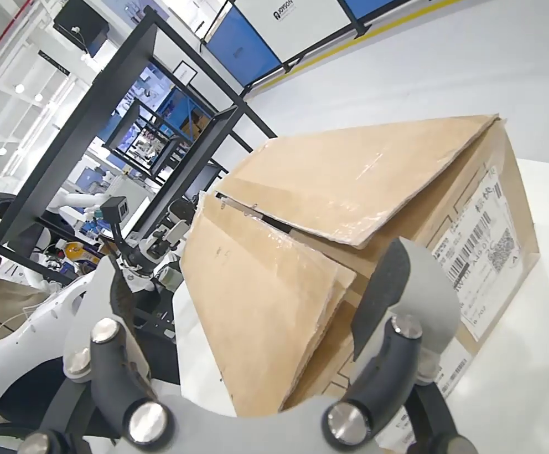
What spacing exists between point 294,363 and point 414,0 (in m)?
3.042

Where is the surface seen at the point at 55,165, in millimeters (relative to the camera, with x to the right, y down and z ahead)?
(-619, -171, 703)

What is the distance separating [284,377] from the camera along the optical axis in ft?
0.508

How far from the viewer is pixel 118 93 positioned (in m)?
0.818

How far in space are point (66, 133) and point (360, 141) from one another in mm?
789

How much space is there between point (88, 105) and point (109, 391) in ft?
2.775

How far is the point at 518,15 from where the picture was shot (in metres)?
1.261

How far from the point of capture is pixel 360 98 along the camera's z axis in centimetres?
192.8

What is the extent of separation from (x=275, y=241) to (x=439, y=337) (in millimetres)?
144

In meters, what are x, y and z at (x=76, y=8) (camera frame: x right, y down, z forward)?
(-2.101, -2.321, 2.522)

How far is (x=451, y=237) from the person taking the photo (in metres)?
0.163

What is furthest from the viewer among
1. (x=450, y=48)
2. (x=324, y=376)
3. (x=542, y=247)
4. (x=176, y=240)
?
(x=450, y=48)

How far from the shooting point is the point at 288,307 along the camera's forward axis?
17.5 cm

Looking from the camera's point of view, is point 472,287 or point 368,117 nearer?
point 472,287

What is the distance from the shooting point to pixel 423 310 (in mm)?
79

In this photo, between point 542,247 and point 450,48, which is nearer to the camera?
point 542,247

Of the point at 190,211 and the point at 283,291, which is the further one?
the point at 190,211

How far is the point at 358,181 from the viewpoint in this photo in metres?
0.195

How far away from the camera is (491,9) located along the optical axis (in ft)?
4.709

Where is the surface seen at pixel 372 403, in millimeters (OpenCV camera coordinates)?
(23, 41, 62)

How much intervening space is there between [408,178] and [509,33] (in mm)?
1794

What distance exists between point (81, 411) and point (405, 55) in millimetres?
2345

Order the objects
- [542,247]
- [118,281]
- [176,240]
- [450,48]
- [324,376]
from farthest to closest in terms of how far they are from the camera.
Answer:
[450,48] → [176,240] → [542,247] → [324,376] → [118,281]
